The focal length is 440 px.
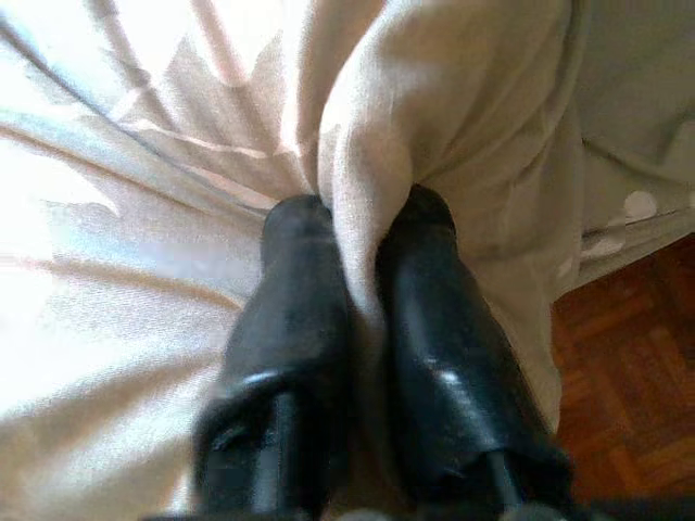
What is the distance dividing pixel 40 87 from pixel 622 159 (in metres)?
0.198

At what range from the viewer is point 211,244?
9.4 centimetres

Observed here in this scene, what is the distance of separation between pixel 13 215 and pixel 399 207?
8.2 centimetres

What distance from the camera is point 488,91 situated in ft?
0.271

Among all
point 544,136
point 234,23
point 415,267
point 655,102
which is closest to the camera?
point 415,267

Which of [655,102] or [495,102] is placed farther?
[655,102]

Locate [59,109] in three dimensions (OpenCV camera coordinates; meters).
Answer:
(-0.062, -0.032, 0.095)

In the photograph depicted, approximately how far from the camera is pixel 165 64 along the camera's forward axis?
91 mm

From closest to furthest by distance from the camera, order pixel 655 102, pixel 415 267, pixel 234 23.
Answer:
pixel 415 267
pixel 234 23
pixel 655 102

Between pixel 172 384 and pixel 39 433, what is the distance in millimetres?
24

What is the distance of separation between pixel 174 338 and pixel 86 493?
30mm

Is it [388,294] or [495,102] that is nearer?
[388,294]

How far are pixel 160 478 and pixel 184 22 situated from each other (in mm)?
88

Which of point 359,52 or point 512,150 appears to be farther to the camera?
point 512,150

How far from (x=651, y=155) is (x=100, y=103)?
199 mm

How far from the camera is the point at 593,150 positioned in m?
0.177

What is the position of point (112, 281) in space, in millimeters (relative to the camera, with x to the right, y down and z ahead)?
(-48, 5, 90)

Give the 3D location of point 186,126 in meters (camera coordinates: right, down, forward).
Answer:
(-0.034, -0.027, 0.092)

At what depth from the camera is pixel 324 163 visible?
2.97 inches

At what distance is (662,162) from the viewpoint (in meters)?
0.181

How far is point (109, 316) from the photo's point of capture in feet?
0.287

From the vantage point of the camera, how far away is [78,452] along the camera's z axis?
7.9cm

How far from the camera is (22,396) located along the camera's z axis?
80mm
